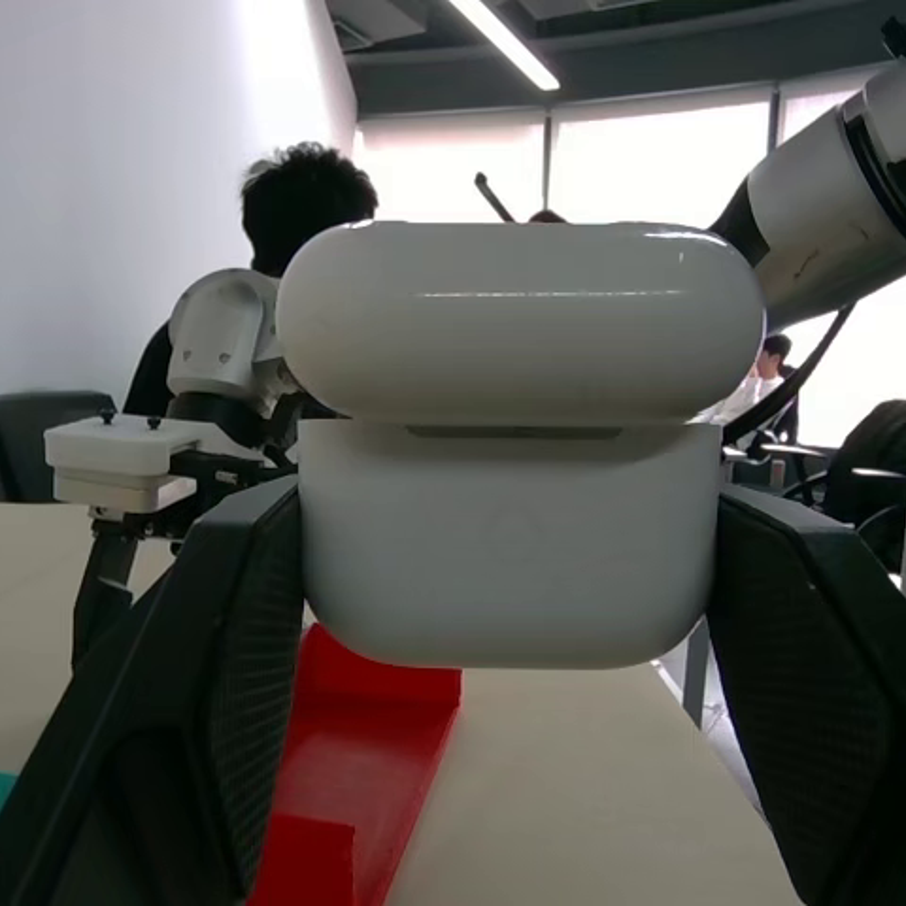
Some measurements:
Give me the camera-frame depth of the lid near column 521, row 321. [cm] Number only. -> 7.5
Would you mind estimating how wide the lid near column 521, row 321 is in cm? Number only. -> 2.1
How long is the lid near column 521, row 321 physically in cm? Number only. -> 5.1
